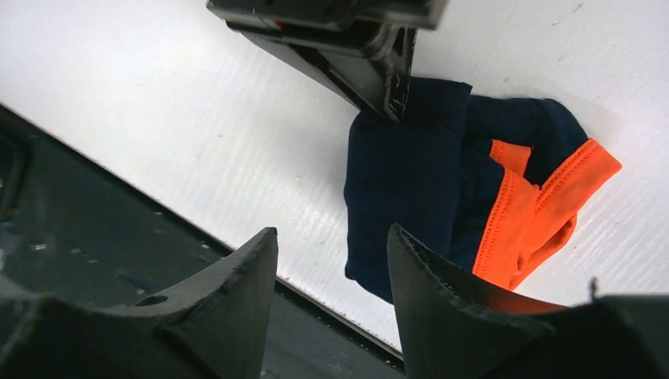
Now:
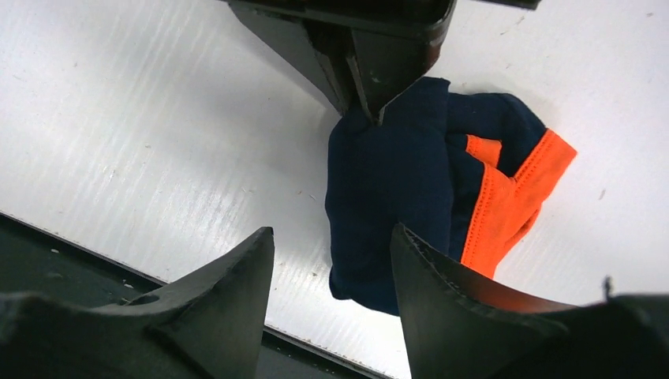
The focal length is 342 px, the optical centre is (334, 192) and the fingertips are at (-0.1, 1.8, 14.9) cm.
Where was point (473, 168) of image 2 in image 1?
[493, 173]
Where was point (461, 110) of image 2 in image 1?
[489, 115]
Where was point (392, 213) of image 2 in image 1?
[399, 209]
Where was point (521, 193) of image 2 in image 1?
[548, 204]
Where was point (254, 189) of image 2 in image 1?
[300, 174]
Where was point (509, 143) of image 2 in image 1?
[541, 150]
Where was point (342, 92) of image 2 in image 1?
[348, 95]
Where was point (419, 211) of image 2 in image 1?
[424, 210]
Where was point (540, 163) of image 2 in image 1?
[571, 175]
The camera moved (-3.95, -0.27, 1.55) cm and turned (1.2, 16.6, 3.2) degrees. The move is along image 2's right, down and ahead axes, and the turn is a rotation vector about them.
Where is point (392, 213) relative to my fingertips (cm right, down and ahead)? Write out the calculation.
Same point in image 1: (399, 209)
Lens distortion: small
Without the rotation = (399, 209) rotated by (-1.2, -16.6, -3.2) degrees = (300, 215)
Disparity in x = 300 − 392 = -92 px
Pixels from centre = 300 − 334 = -34 px
Depth = (focal length × move right − pixels from centre × move ahead) ÷ disparity = (342 × (-3.95) − (-34) × 1.55) ÷ (-92) = (-1350.9 − (-52.7)) ÷ (-92) = -1298.2 ÷ (-92) = 14.1 cm
Right of the camera = (x − centre x) × depth ÷ focal length = (392 − 334) × 14.1 ÷ 342 = 2.4 cm
Down from the camera = (y − centre y) × depth ÷ focal length = (213 − 192) × 14.1 ÷ 342 = 0.9 cm
Offset = (right, down, depth) − fingertips = (2.4, 0.9, 14.1) − (-0.1, 1.8, 14.9) = (2.5, -0.9, -0.8) cm
Between the fingers? maybe
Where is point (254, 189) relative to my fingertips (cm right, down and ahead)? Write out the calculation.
Same point in image 1: (300, 174)
Lens distortion: small
Without the rotation = (300, 174) rotated by (-1.2, -16.6, -3.2) degrees = (193, 185)
Disparity in x = 193 − 254 = -61 px
Pixels from centre = 193 − 334 = -141 px
Depth = (focal length × move right − pixels from centre × move ahead) ÷ disparity = (342 × (-3.95) − (-141) × 1.55) ÷ (-61) = (-1350.9 − (-218.55)) ÷ (-61) = -1132.35 ÷ (-61) = 18.6 cm
Right of the camera = (x − centre x) × depth ÷ focal length = (254 − 334) × 18.6 ÷ 342 = -4.4 cm
Down from the camera = (y − centre y) × depth ÷ focal length = (189 − 192) × 18.6 ÷ 342 = -0.2 cm
Offset = (right, down, depth) − fingertips = (-4.4, -0.2, 18.6) − (-0.1, 1.8, 14.9) = (-4.3, -2.0, 3.7) cm
Between the fingers? no
